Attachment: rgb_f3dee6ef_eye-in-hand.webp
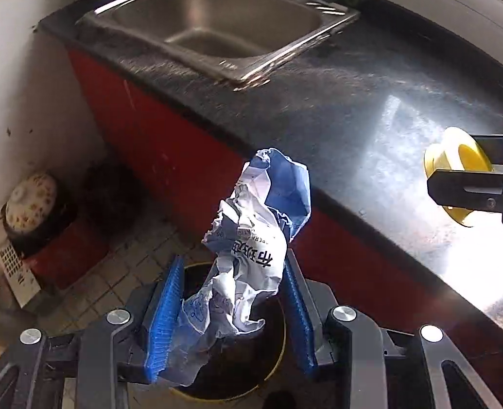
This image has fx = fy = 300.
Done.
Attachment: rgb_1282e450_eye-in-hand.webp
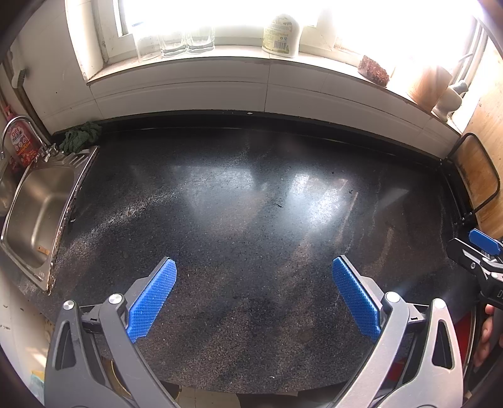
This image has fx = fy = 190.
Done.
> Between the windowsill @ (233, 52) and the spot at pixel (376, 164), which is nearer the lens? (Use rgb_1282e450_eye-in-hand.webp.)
The windowsill @ (233, 52) is closer.
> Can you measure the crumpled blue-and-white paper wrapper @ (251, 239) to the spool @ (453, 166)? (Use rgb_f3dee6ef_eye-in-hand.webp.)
Just about 11.0 cm.
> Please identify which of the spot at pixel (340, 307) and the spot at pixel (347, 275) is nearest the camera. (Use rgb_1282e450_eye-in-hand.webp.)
The spot at pixel (347, 275), by the look of it.
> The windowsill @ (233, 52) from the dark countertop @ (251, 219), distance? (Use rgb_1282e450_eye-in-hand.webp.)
About 32.8 cm.
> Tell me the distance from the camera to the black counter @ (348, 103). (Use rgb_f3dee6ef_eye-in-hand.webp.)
34.3 cm.
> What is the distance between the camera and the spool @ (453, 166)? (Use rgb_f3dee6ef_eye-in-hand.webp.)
That's 12.7 cm.
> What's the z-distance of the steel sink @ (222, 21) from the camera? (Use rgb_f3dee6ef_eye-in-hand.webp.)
Approximately 68.0 cm.
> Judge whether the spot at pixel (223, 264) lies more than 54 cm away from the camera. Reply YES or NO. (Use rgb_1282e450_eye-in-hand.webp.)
NO
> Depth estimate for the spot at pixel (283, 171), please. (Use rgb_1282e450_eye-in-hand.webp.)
Maybe 36.9 cm.
